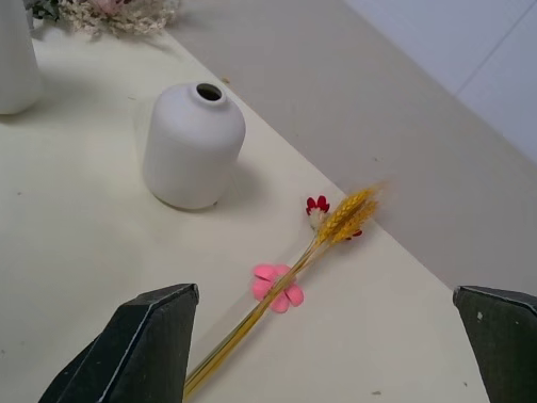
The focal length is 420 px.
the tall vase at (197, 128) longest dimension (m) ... 0.098
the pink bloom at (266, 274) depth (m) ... 0.352
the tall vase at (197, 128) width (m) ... 0.069
